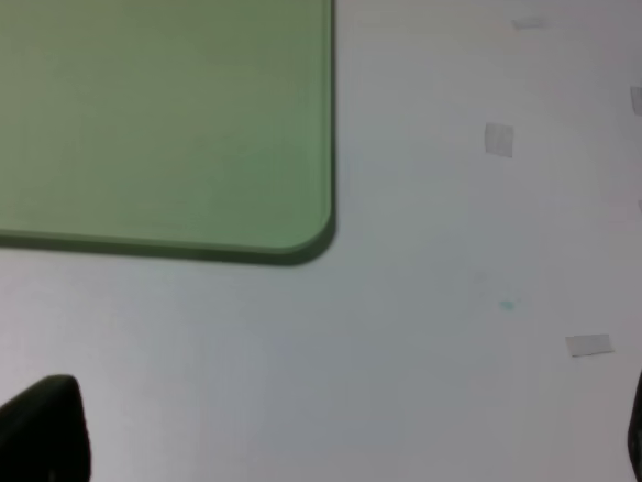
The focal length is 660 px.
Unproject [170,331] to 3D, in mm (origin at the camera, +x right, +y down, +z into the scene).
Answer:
(-85, 52, 382)

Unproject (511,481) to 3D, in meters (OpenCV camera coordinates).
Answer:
(0.101, 0.127, 0.351)

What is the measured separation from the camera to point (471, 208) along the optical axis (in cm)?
45.4

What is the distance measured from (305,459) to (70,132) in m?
0.27

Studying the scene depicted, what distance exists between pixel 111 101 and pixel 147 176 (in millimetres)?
71

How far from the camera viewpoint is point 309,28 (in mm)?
540

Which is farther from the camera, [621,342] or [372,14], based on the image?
[372,14]

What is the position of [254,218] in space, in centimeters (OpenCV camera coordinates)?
(-4.3, -1.4, 42.8)

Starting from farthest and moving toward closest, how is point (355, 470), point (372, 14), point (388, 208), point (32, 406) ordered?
point (372, 14)
point (388, 208)
point (355, 470)
point (32, 406)

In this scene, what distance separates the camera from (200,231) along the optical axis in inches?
16.48

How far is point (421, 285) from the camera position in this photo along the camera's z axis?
416mm

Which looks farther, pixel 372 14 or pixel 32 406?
pixel 372 14

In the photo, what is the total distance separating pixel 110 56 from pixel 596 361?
0.39 m

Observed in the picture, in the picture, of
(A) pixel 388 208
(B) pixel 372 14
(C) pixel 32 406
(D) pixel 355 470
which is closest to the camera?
(C) pixel 32 406

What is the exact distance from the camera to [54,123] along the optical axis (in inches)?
17.89

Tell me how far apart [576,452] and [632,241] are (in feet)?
0.52

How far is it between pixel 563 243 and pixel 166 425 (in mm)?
276

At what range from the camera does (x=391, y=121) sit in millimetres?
496

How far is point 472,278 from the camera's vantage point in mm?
422

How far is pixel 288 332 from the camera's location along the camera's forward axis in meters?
0.39

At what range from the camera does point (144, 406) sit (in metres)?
0.35

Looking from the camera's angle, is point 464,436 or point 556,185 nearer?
point 464,436

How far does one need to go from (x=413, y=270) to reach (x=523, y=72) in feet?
0.72
